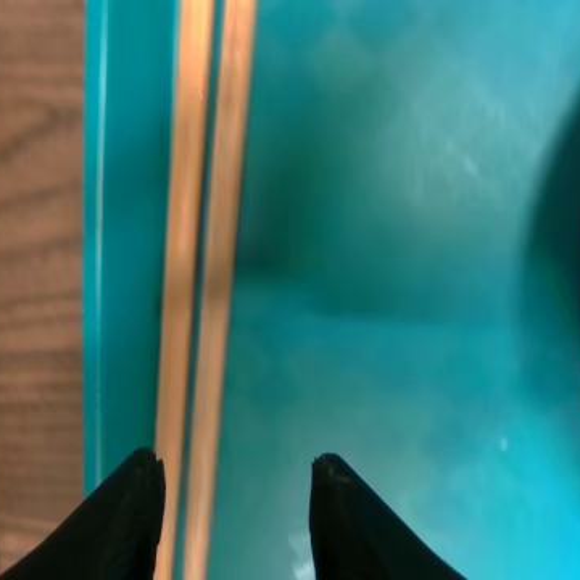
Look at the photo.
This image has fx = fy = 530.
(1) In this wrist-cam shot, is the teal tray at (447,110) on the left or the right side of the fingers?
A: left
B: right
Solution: B: right
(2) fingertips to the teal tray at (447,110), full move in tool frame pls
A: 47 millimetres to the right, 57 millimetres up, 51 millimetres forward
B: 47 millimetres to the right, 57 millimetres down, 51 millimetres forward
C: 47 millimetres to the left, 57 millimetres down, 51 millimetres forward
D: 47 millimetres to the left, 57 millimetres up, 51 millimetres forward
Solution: A: 47 millimetres to the right, 57 millimetres up, 51 millimetres forward
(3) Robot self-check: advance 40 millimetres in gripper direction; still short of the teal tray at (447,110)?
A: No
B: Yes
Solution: B: Yes
